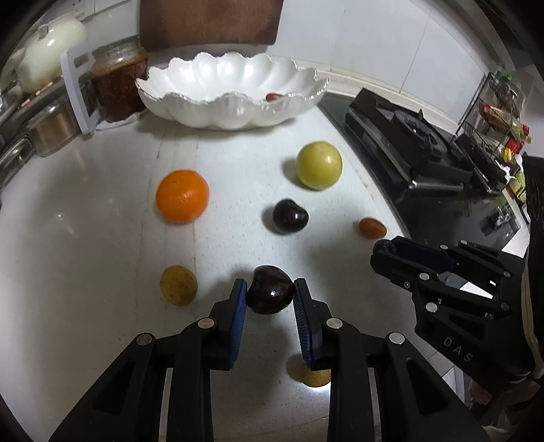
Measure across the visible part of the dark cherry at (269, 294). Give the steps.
True size ≈ 2.9 cm
Endpoints: (264, 314), (278, 267)
Size in pixels = √((278 - 264)² + (314 - 267)²) = 49 px
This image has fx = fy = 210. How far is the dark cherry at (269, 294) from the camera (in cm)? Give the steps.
Depth = focal length × true size / size in pixels = 210 × 2.9 / 49 = 12.4 cm
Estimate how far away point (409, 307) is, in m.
0.15
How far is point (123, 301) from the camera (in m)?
0.12
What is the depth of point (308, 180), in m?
0.19
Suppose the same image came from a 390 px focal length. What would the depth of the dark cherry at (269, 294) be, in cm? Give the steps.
Depth = focal length × true size / size in pixels = 390 × 2.9 / 49 = 23.1 cm
